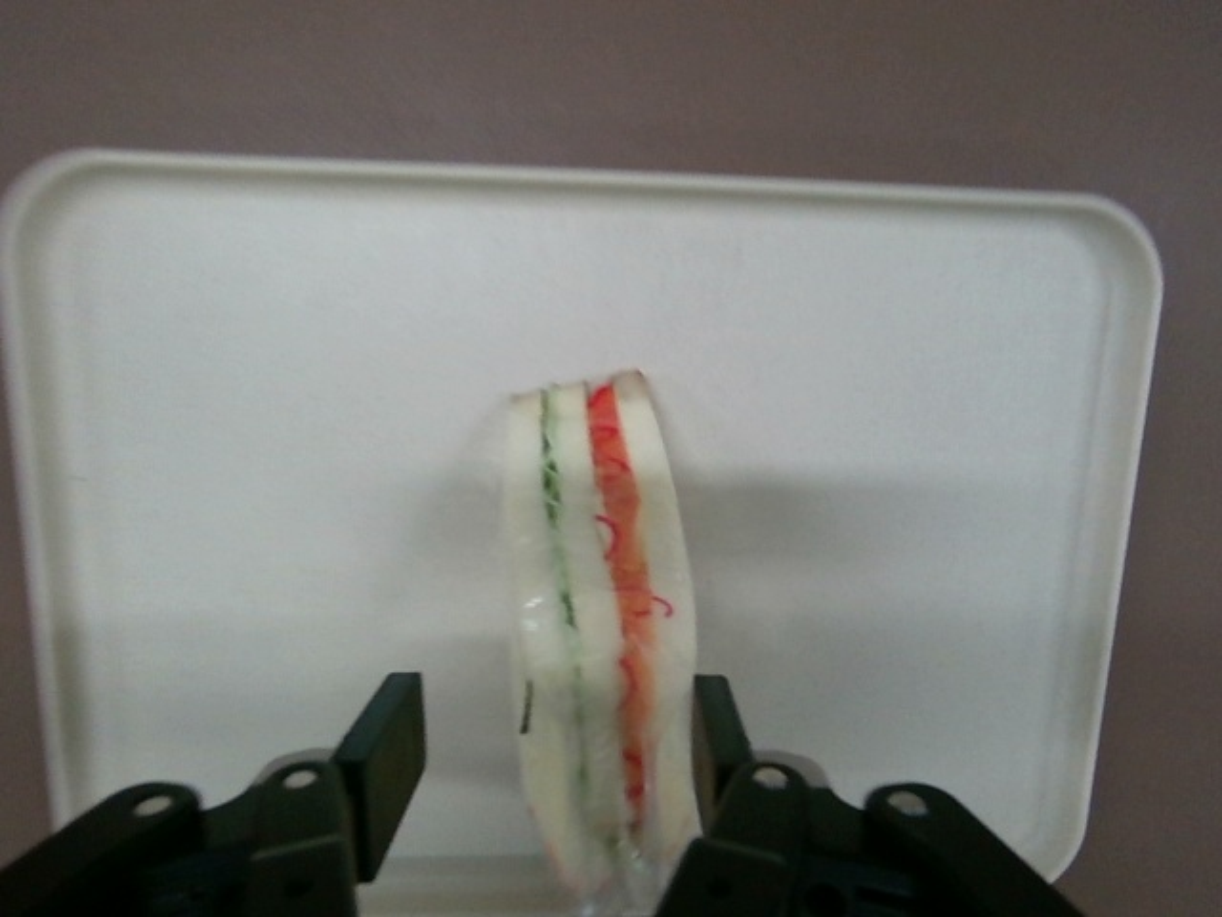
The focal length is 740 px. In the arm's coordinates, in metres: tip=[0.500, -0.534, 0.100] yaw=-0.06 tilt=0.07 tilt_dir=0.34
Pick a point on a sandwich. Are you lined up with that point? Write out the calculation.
Sandwich: pixel (589, 631)
Spot straight below the gripper: (561, 650)
Gap right in the picture ≈ 0.008 m
Gap up in the picture ≈ 0.004 m
Picture right, in the arm's axes = (cos(yaw), sin(yaw)) = (cos(-0.06), sin(-0.06)) = (0.998, -0.060)
Picture up, in the arm's axes = (-sin(yaw), cos(yaw)) = (0.060, 0.998)
Move = gap right · picture right + gap up · picture up = 0.008 · (0.998, -0.060) + 0.004 · (0.060, 0.998) = (0.008, 0.004) m
Goal = tip + move = (0.500, -0.534) + (0.008, 0.004) = (0.508, -0.530) m
Distance to move = √(0.008² + 0.004²) = 0.009 m
Lined up (within 0.02 m)? 0.009 < 0.02, so yes
